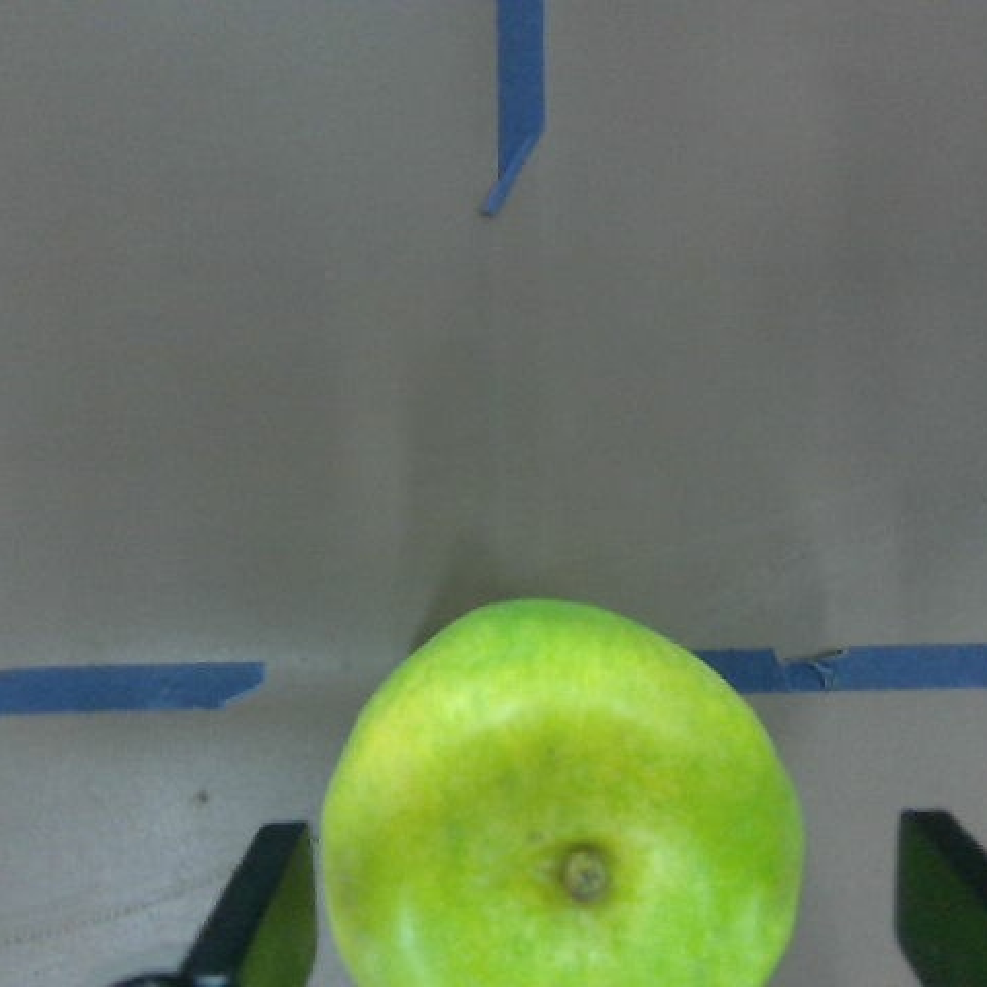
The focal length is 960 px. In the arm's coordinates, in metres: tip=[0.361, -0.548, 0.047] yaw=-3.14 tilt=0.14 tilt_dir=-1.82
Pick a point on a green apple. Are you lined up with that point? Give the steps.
Green apple: at (564, 805)
Spot straight below the gripper: (596, 837)
Gap right in the image ≈ -0.005 m
Gap up in the image ≈ 0.007 m
Image right, in the arm's axes = (cos(yaw), sin(yaw)) = (cos(-3.14), sin(-3.14)) = (-1.000, -0.002)
Image up, in the arm's axes = (-sin(yaw), cos(yaw)) = (0.002, -1.000)
Move = gap right × image right + gap up × image up = -0.005 × (-1.000, -0.002) + 0.007 × (0.002, -1.000) = (0.005, -0.007) m
Goal = tip + move = (0.361, -0.548) + (0.005, -0.007) = (0.366, -0.555) m
Length of the move = √(0.005² + (-0.007)²) = 0.009 m
Lined up (within 0.02 m)? 0.009 < 0.02, so yes
